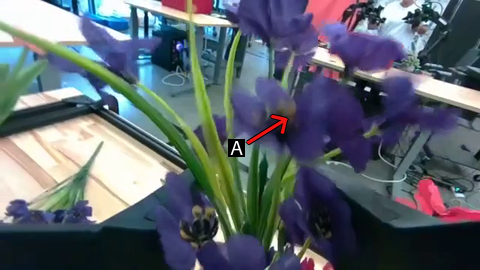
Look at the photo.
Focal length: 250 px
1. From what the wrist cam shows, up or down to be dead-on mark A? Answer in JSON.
{"estimate": "up"}
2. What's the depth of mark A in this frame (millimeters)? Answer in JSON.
{"estimate_mm": 77}
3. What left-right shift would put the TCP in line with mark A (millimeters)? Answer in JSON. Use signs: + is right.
{"right_mm": 4}
